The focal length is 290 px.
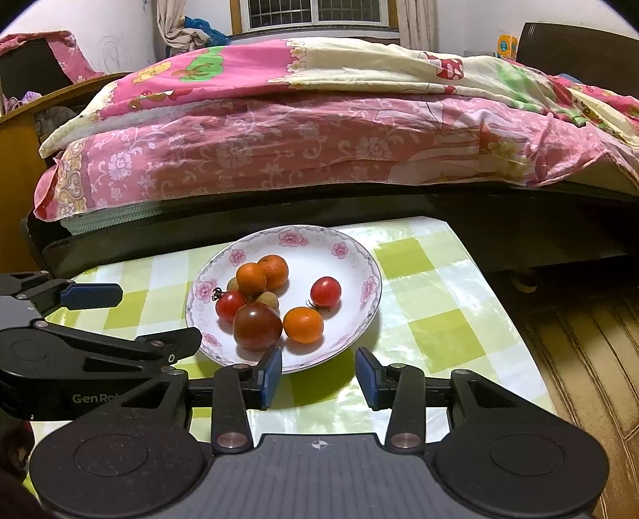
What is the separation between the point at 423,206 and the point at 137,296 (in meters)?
0.379

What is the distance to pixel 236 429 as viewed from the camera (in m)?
0.061

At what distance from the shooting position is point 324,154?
0.322 meters

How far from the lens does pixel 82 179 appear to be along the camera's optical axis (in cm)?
30.3

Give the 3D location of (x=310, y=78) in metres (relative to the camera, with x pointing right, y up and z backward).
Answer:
(-0.013, 0.259, -0.312)

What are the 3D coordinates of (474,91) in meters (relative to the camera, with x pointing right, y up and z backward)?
(0.222, 0.278, -0.321)

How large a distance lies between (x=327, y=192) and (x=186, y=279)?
0.202 metres

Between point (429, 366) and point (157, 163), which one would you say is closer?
point (429, 366)

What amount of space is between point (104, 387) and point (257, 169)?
0.300 m

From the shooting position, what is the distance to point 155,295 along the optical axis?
1.033 ft

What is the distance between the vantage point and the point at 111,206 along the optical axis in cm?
33.0

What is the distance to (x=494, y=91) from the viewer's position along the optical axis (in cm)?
33.8

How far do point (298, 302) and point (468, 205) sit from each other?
26.8 cm

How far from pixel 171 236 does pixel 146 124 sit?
0.531 feet

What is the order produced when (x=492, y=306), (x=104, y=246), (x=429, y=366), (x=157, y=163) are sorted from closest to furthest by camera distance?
(x=429, y=366) < (x=492, y=306) < (x=157, y=163) < (x=104, y=246)

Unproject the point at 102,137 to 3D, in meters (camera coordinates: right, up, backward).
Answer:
(-0.310, 0.207, -0.298)

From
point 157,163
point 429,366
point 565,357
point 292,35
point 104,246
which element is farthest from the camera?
point 292,35

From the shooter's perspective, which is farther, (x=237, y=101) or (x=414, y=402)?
(x=237, y=101)

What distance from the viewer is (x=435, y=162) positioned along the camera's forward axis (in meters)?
0.329

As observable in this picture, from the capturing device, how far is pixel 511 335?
23.0cm

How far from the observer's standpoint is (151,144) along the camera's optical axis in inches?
11.87

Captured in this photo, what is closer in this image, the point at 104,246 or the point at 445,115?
the point at 445,115

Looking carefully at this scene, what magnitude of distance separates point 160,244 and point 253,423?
0.908ft
